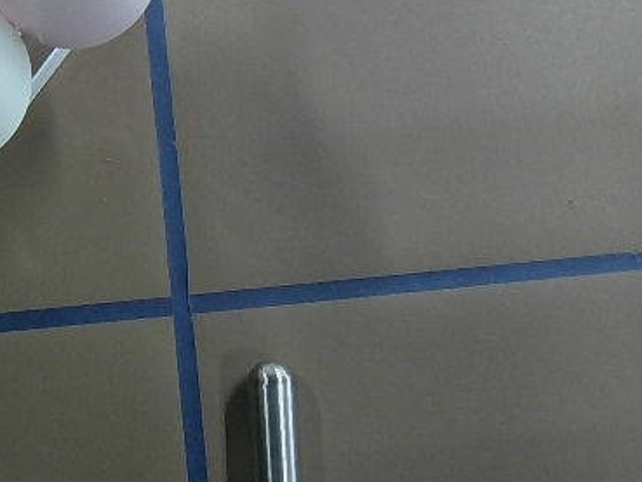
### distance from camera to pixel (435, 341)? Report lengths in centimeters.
41.8 cm

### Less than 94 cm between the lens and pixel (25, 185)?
yes

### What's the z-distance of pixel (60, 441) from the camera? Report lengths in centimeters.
38.6 cm

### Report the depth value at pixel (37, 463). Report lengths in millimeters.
383 mm

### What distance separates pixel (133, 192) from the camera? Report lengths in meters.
0.409 m

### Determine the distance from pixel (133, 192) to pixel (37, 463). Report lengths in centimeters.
14.4 cm

